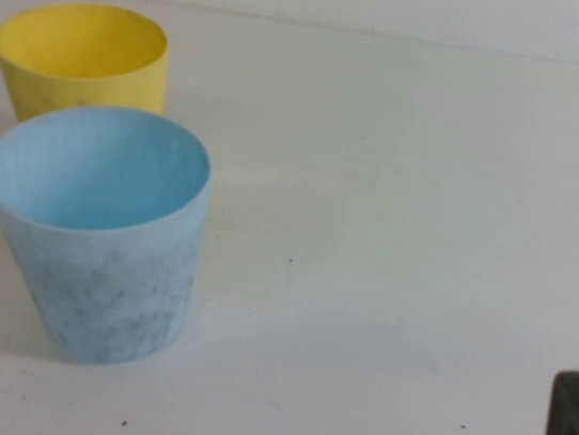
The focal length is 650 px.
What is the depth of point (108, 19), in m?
0.329
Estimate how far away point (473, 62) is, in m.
0.528
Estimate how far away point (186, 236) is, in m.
0.233
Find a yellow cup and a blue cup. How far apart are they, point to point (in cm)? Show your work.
Yellow cup: pixel (87, 64), depth ≈ 33.8 cm
Blue cup: pixel (103, 232), depth ≈ 20.8 cm
Offset in the image plane ≈ 10.5 cm
Depth offset = 33.8 - 20.8 = 13.0 cm
Distance = √(offset in the image plane² + depth offset²) = √(10.5² + 13.0²) = 16.7 cm
